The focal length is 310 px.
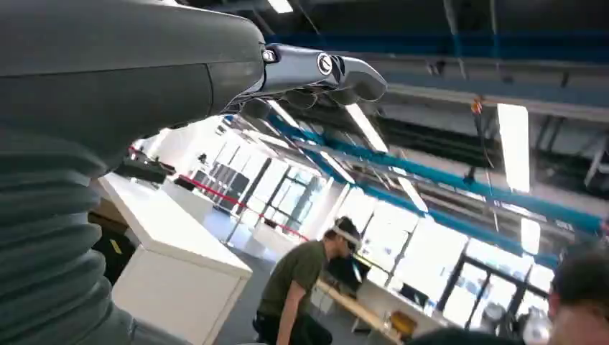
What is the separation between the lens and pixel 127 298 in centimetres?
41.1

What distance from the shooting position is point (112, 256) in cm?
62.1

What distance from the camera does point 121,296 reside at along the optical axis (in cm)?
40.5
